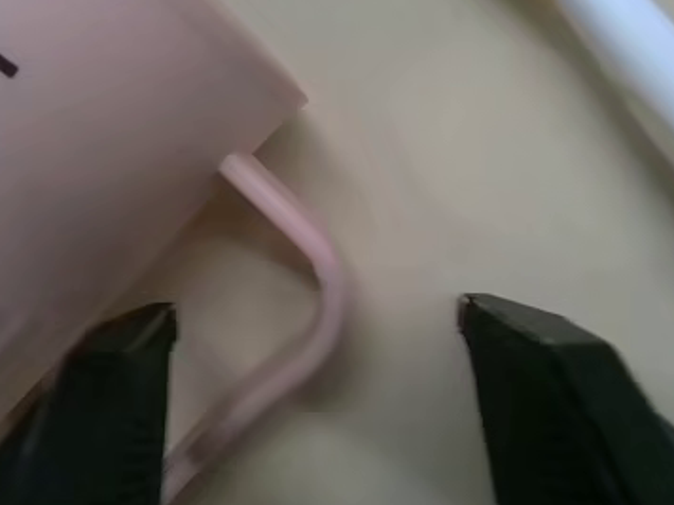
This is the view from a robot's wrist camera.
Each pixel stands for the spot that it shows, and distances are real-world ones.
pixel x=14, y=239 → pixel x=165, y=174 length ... 19 millimetres
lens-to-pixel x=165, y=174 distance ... 85 millimetres
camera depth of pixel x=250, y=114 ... 89 millimetres
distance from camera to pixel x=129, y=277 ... 93 millimetres
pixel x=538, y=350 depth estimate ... 80 millimetres
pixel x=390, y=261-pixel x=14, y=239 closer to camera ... pixel x=14, y=239
